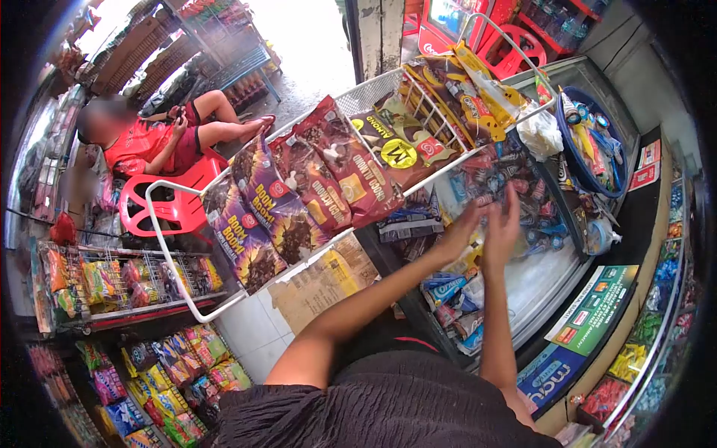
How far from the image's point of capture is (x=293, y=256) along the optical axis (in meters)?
0.279

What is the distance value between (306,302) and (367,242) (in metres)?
0.960

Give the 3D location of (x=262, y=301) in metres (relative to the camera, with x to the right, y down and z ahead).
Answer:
(-0.619, 0.480, 1.344)

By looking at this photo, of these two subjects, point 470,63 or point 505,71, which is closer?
point 470,63

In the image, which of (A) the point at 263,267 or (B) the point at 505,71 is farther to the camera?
(B) the point at 505,71

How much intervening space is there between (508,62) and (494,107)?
137.7 cm

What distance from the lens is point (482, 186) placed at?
797mm

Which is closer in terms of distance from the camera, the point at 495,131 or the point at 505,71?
the point at 495,131

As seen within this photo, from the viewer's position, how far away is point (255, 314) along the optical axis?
4.568 feet

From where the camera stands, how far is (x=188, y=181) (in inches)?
36.18

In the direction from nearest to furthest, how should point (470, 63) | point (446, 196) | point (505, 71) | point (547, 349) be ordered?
point (470, 63)
point (547, 349)
point (446, 196)
point (505, 71)

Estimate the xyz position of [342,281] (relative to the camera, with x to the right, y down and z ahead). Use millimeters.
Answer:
(-91, 310, 1302)

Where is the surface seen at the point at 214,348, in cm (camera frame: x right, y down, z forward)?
(-87.1, 73.9, 104.9)

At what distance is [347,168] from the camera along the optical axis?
0.285 m

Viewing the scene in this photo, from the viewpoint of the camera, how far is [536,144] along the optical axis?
0.430 meters

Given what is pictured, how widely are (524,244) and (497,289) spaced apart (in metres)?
0.597

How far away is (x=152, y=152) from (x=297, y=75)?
4.360 feet

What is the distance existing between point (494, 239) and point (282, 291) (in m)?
1.301

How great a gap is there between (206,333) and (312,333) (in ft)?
4.230

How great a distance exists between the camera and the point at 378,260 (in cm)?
49.6

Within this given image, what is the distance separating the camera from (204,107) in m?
1.036

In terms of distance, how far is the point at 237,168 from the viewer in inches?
10.50

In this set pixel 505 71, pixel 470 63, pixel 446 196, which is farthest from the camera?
pixel 505 71
